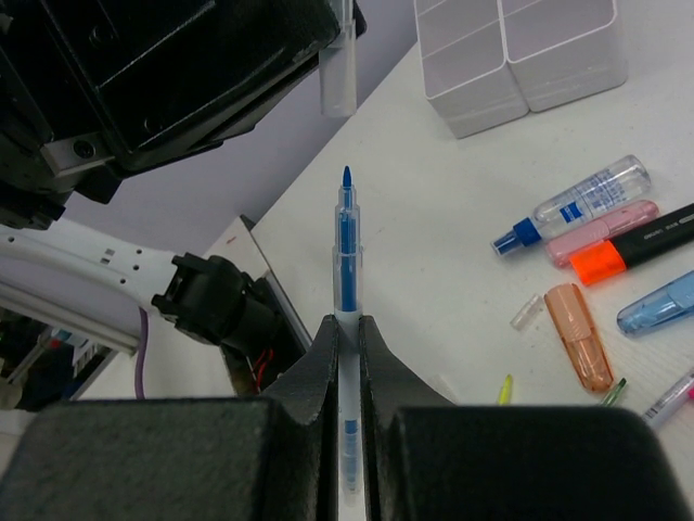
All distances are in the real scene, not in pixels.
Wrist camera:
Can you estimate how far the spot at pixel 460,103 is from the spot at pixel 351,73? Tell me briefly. About 404 mm.
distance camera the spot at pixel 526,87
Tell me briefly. Roughly 433 mm.
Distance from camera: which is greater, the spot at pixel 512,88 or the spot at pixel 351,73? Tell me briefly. It would be the spot at pixel 512,88.
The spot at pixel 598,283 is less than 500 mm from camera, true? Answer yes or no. Yes
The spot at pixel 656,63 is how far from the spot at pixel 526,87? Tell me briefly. roughly 115 mm
